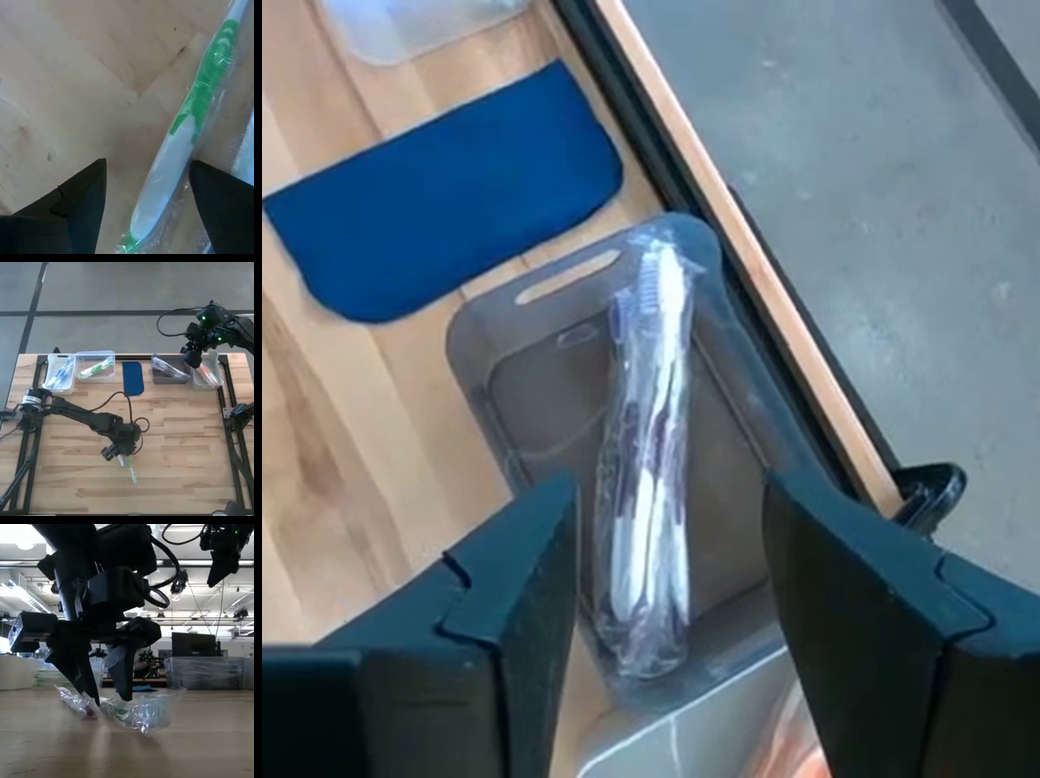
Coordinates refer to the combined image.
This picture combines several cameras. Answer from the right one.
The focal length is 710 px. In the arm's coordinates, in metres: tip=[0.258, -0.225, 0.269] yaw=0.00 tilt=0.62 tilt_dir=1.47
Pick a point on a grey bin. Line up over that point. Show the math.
Grey bin: at (526, 389)
Where the gripper would land: (607, 549)
Error right in the picture ≈ -0.042 m
Error up in the picture ≈ 0.086 m
Picture right, in the arm's axes = (cos(yaw), sin(yaw)) = (cos(0.00), sin(0.00)) = (1.000, 0.000)
Picture up, in the arm's axes = (-sin(yaw), cos(yaw)) = (0.000, 1.000)
Move = error right × picture right + error up × picture up = -0.042 × (1.000, 0.000) + 0.086 × (0.000, 1.000) = (-0.042, 0.086) m
New position = tip + move = (0.258, -0.225) + (-0.042, 0.086) = (0.216, -0.139) m
Distance to move = √((-0.042)² + 0.086²) = 0.096 m
Lined up to begin with (within 0.02 m)? 0.096 ≥ 0.02, so no
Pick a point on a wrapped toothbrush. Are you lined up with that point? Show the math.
Wrapped toothbrush: at (645, 435)
Where the gripper would land: (607, 549)
Error right in the picture ≈ 0.018 m
Error up in the picture ≈ 0.053 m
Picture right, in the arm's axes = (cos(yaw), sin(yaw)) = (cos(0.00), sin(0.00)) = (1.000, 0.000)
Picture up, in the arm's axes = (-sin(yaw), cos(yaw)) = (0.000, 1.000)
Move = error right × picture right + error up × picture up = 0.018 × (1.000, 0.000) + 0.053 × (0.000, 1.000) = (0.018, 0.053) m
New position = tip + move = (0.258, -0.225) + (0.018, 0.053) = (0.276, -0.172) m
Distance to move = √(0.018² + 0.053²) = 0.056 m
Lined up (within 0.02 m)? 0.056 ≥ 0.02, so no
